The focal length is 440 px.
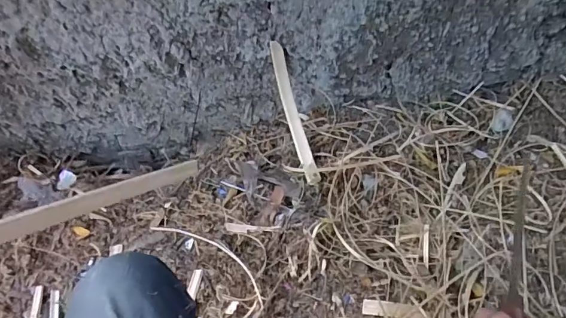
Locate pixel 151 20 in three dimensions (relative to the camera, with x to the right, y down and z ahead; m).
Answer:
(-0.266, -0.281, 0.887)

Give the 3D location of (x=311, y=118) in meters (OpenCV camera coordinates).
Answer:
(0.070, -0.100, 1.077)

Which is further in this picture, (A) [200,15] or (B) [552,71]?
(B) [552,71]

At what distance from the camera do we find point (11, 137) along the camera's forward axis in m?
1.102

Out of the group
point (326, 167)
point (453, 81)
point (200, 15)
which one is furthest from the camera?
point (453, 81)

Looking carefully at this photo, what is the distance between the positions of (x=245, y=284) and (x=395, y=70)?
0.597 m

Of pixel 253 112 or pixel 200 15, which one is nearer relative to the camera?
pixel 200 15

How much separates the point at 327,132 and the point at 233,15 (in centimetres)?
34.5

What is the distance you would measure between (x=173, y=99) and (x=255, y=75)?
0.670 ft

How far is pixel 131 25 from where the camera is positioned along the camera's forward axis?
895 mm

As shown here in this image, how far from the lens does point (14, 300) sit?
0.912 meters

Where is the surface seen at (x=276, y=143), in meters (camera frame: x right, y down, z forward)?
(-0.017, -0.038, 1.063)

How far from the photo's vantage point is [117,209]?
101.1 centimetres

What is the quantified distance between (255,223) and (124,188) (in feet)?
1.643

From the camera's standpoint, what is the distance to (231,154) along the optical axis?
1079 millimetres

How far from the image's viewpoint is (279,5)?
88.0 centimetres

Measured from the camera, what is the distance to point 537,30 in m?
1.009

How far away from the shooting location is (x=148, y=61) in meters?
0.943

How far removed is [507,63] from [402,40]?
294 mm

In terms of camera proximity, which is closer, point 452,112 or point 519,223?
point 519,223

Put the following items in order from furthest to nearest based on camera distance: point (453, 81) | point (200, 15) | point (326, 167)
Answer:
point (453, 81) → point (326, 167) → point (200, 15)

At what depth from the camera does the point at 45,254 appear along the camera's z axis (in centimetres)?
95.0

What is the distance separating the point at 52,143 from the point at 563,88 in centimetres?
129.2
